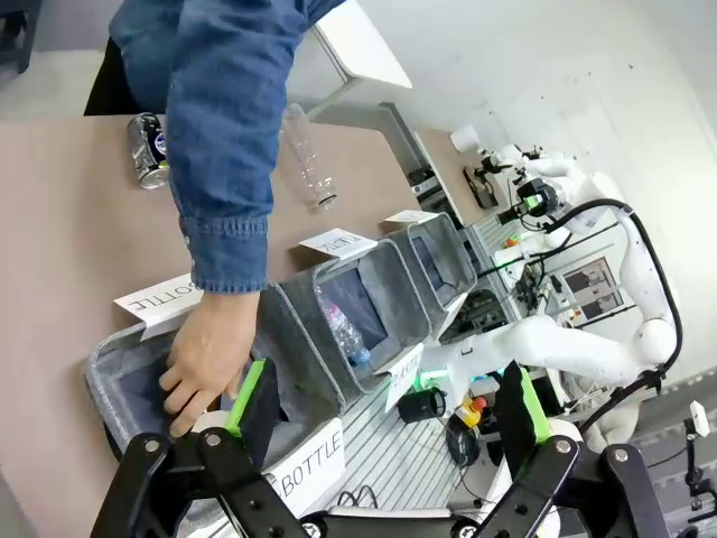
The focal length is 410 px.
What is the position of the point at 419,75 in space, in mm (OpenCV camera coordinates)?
(559, -1833, 3410)

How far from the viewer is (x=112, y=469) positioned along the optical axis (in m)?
0.375

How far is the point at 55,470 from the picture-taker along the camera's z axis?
32.1 centimetres

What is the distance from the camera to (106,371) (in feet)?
1.327

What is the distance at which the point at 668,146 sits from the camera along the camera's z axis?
255.0cm

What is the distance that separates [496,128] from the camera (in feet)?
10.818

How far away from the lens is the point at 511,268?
2.105 m

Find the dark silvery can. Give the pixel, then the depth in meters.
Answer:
[146,148], 0.525 meters

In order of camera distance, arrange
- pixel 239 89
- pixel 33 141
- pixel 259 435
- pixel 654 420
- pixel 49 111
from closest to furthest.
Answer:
1. pixel 259 435
2. pixel 239 89
3. pixel 33 141
4. pixel 49 111
5. pixel 654 420

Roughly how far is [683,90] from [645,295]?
9.660 feet

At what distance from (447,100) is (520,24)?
3.281ft

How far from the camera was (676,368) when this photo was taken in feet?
9.815

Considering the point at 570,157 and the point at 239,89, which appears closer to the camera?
the point at 239,89

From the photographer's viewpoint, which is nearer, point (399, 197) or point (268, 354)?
point (268, 354)

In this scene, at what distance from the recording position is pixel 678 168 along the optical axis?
255.5cm

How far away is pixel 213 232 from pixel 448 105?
3527 millimetres

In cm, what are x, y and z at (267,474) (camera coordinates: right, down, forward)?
(-10.5, 22.9, 42.0)

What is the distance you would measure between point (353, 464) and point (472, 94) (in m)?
3.350
